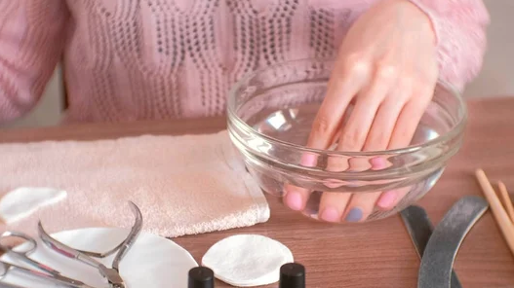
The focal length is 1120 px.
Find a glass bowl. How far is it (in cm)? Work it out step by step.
Pixel: (311, 170)
Endpoints: (227, 122), (442, 172)
Apparent size = sqrt((442 - 227)**2 + (172 - 122)**2) = 221 px
Physical size ~ 16.1 cm
Depth = focal length * physical size / apparent size = 1120 * 16.1 / 221 = 81.6 cm
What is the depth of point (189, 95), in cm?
107.2
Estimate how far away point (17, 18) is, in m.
1.073
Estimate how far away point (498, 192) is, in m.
0.872
